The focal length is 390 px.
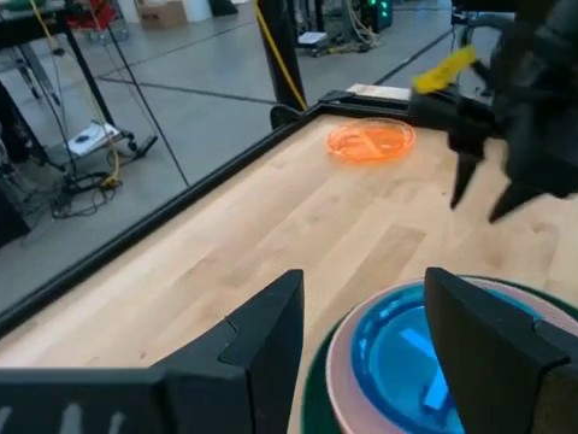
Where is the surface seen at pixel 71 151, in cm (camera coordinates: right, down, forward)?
(-144.0, -43.6, 272.9)

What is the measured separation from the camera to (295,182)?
63.4 cm

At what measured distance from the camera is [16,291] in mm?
1903

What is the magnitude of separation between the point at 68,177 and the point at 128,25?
414.6 cm

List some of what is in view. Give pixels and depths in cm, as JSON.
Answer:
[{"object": "blue plate", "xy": [412, 362], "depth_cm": 29.4}]

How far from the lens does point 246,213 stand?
1.919ft

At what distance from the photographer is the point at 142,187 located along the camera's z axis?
251.6 cm

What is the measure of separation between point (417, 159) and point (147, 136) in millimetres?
2858

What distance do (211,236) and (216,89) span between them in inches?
140.93

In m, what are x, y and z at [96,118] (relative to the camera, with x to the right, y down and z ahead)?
(-1.520, -0.781, 3.248)

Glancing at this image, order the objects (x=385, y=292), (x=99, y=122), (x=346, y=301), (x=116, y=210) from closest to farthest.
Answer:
(x=385, y=292) < (x=346, y=301) < (x=116, y=210) < (x=99, y=122)

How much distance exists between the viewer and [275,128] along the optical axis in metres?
0.836

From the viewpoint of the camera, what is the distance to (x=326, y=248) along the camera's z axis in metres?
0.490

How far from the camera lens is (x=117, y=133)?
2922 mm

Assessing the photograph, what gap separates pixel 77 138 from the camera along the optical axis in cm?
285.4

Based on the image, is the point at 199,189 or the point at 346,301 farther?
the point at 199,189

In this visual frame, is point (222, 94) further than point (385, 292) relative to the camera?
Yes

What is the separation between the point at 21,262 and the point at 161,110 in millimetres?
1956
